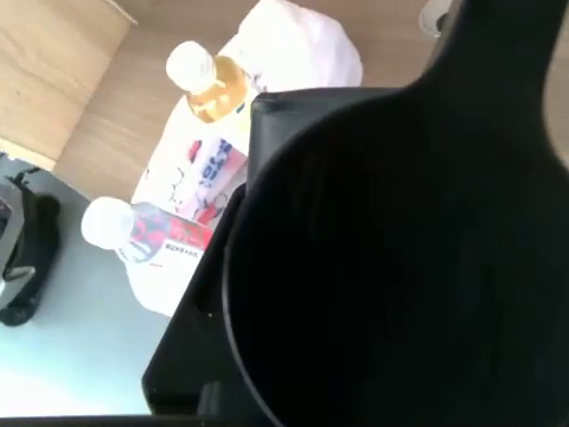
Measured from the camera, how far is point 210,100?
0.400 m

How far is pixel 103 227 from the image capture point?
1.004 ft

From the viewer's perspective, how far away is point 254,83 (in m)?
0.433

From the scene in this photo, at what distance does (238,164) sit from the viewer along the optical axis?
50.5 cm

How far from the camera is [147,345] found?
1229 mm

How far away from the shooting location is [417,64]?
388 millimetres

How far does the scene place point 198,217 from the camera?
490 millimetres

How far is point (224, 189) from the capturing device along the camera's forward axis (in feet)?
1.645
